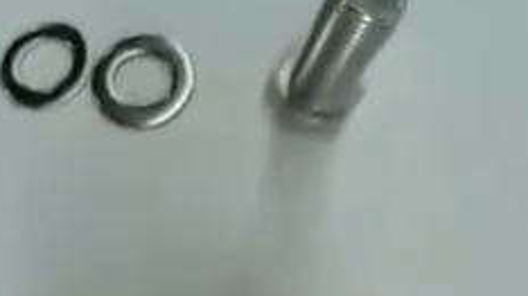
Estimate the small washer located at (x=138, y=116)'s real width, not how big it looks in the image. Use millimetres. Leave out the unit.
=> 35
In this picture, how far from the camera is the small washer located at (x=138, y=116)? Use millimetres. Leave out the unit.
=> 157
